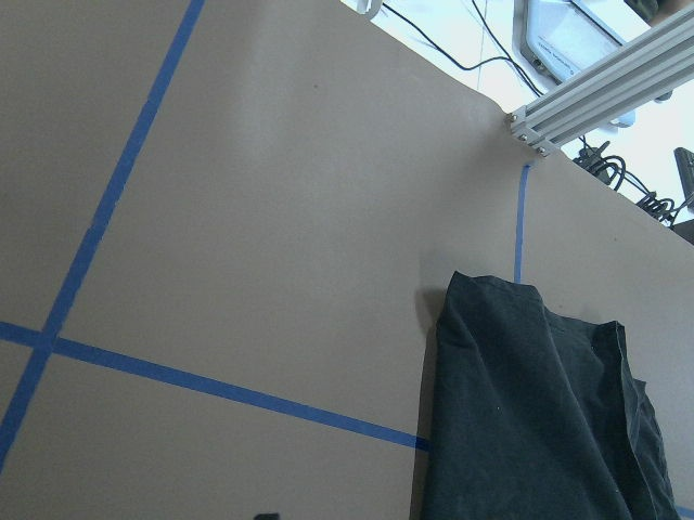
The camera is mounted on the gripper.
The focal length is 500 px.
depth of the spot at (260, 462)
353 mm.
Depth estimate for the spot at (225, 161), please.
400 mm.
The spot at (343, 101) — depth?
483 mm.
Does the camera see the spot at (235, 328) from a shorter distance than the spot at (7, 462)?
No.
